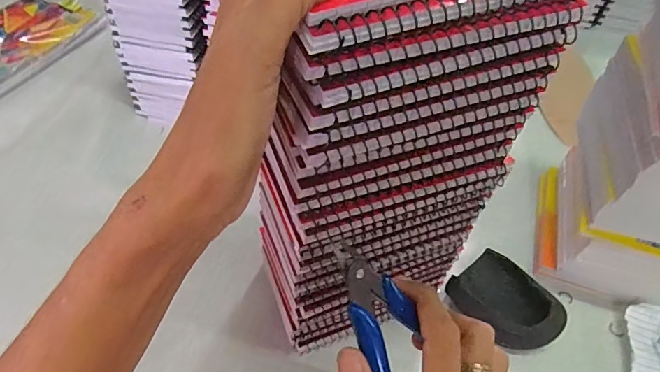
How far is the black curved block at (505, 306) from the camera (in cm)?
38.5
